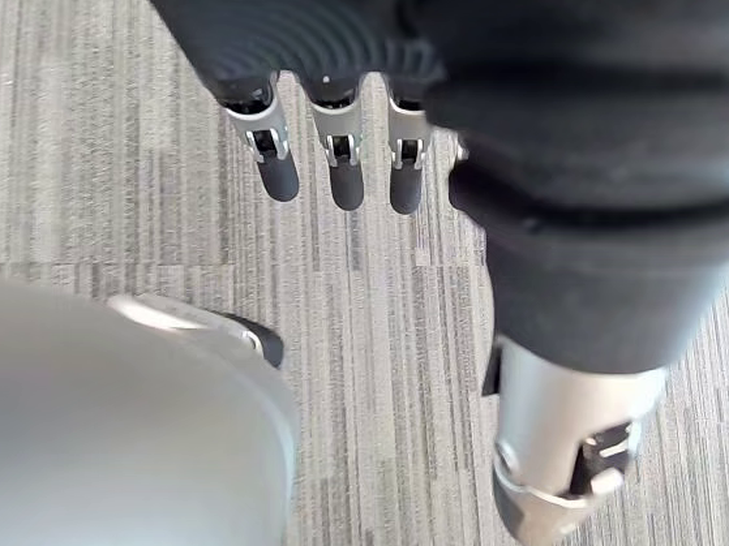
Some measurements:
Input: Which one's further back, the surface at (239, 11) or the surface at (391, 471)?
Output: surface at (391, 471)
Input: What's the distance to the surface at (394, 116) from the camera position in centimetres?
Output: 12.5
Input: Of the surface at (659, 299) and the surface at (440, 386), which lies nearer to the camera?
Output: surface at (659, 299)
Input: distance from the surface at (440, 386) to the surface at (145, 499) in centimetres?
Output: 61.7
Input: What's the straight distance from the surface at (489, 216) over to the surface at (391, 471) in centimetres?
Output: 66.9
